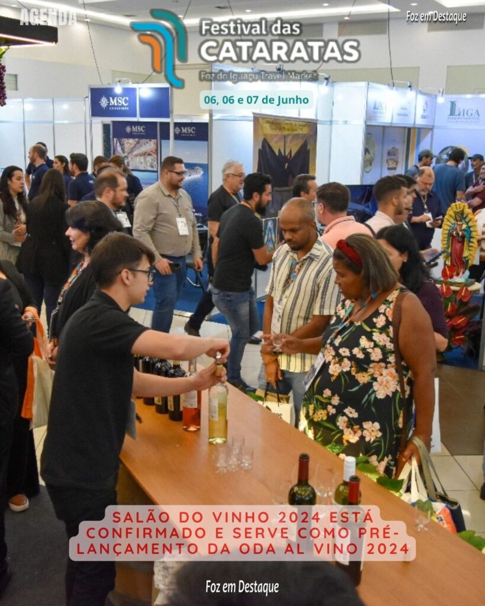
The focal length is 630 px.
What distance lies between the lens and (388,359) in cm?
228

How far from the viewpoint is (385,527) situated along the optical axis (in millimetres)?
1781

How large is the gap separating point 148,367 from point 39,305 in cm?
289

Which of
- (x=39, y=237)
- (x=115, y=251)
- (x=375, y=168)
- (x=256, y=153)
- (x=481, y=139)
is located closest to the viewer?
(x=115, y=251)

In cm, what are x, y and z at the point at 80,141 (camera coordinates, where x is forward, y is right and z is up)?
(1216, -315, 315)

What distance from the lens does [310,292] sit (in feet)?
10.4

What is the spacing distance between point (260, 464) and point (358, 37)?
14.2m

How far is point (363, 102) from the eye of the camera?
29.7 feet

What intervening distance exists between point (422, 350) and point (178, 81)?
5590mm

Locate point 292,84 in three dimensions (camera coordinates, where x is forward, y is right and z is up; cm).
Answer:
(793, 64, 277)

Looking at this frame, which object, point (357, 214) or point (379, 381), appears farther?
point (357, 214)

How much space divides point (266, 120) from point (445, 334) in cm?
445

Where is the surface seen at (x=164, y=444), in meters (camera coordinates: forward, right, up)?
(2.33, -0.29, -0.53)

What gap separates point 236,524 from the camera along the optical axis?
1.86m

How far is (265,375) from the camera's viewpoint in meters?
3.33

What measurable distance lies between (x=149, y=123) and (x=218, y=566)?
8.19 meters

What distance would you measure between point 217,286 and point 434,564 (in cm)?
313

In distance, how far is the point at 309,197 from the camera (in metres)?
5.56

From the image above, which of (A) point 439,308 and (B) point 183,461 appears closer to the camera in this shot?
(B) point 183,461

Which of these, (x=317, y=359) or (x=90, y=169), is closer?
(x=317, y=359)

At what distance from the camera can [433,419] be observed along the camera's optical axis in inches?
96.4

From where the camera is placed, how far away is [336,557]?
161 cm

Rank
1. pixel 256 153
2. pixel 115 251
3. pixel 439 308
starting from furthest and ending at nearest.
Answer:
pixel 256 153 → pixel 439 308 → pixel 115 251
